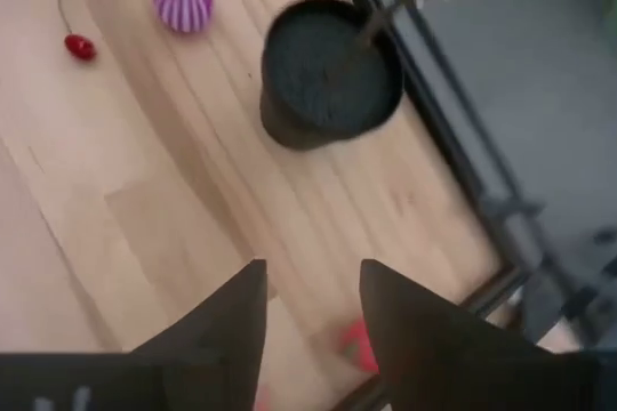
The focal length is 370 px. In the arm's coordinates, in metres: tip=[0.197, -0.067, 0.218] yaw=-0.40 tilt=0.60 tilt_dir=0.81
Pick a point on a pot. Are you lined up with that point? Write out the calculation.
Pot: pixel (329, 74)
Going straight down, the gripper lands at: (232, 277)
Offset right in the image ~ 0.064 m
Offset up in the image ~ 0.162 m
Image right, in the arm's axes = (cos(yaw), sin(yaw)) = (cos(-0.40), sin(-0.40)) = (0.921, -0.389)
Image up, in the arm's axes = (-sin(yaw), cos(yaw)) = (0.389, 0.921)
Move = offset right * image right + offset up * image up = 0.064 * (0.921, -0.389) + 0.162 * (0.389, 0.921) = (0.122, 0.124) m
Target = tip + move = (0.197, -0.067) + (0.122, 0.124) = (0.319, 0.057) m
Length of the move = sqrt(0.122**2 + 0.124**2) = 0.174 m
Lined up (within 0.02 m)? 0.174 >= 0.02, so no
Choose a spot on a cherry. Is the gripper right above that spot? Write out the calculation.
Cherry: pixel (80, 46)
Going straight down, the gripper lands at: (232, 277)
Offset right in the image ~ -0.141 m
Offset up in the image ~ 0.195 m
Image right, in the arm's axes = (cos(yaw), sin(yaw)) = (cos(-0.40), sin(-0.40)) = (0.921, -0.389)
Image up, in the arm's axes = (-sin(yaw), cos(yaw)) = (0.389, 0.921)
Move = offset right * image right + offset up * image up = -0.141 * (0.921, -0.389) + 0.195 * (0.389, 0.921) = (-0.054, 0.234) m
Target = tip + move = (0.197, -0.067) + (-0.054, 0.234) = (0.143, 0.167) m
Length of the move = sqrt((-0.054)**2 + 0.234**2) = 0.240 m
Lined up (within 0.02 m)? 0.240 >= 0.02, so no
